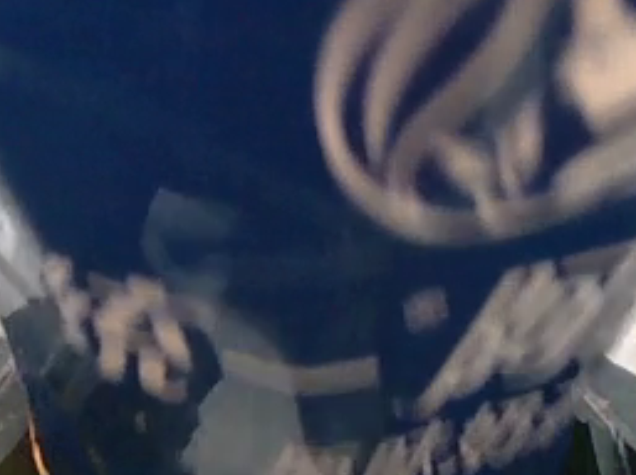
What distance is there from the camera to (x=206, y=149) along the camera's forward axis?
6.4cm

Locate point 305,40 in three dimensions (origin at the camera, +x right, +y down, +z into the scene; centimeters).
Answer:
(-0.1, -1.2, 5.9)

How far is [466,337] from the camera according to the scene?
0.074 metres

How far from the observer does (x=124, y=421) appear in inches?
3.34

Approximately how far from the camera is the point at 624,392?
0.101 meters

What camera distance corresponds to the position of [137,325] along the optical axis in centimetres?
7.6

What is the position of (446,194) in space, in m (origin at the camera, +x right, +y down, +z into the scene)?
(0.009, -0.003, 0.065)

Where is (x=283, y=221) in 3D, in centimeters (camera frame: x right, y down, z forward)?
(-0.2, -0.1, 6.8)

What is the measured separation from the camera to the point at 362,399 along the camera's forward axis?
78 millimetres

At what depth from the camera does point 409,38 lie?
5.8 centimetres

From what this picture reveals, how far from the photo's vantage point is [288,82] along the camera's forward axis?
0.199 feet

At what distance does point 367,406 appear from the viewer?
79 millimetres
